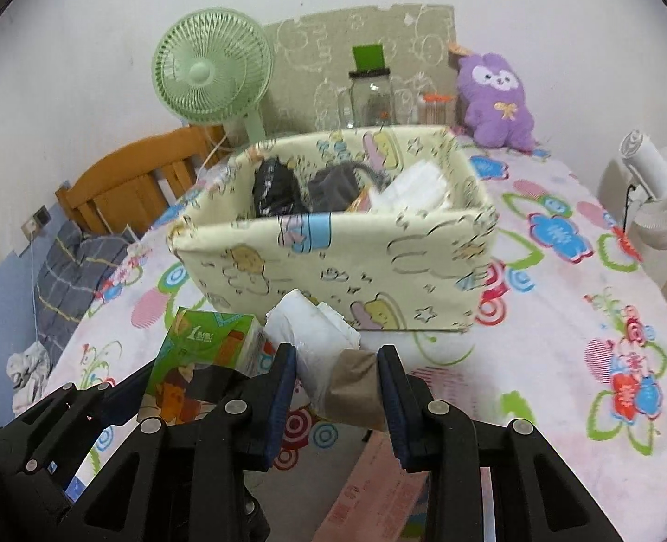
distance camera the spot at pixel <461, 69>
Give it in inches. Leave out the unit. 15.9
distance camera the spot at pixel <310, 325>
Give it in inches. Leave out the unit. 5.0
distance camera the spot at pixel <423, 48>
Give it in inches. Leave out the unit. 16.9
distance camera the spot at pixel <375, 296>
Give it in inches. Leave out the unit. 6.6
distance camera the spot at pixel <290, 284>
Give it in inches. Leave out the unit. 6.7
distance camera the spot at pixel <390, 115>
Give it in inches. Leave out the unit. 16.8
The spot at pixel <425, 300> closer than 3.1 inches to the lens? Nope
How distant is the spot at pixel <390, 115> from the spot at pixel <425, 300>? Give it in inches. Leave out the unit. 15.3
